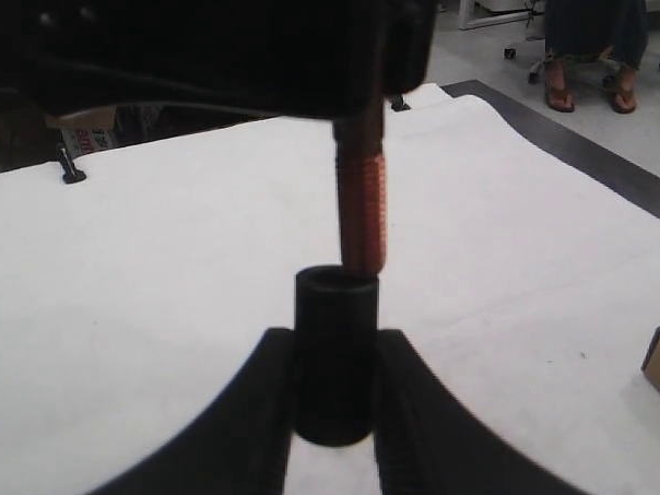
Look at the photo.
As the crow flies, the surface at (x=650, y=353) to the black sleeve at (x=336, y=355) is 32 centimeters.
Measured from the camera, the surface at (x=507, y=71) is 274 centimeters away.
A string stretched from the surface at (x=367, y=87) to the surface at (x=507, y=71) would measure 294 centimeters.
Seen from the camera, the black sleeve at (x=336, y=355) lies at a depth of 11 centimeters.
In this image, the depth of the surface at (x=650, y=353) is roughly 35 centimeters.
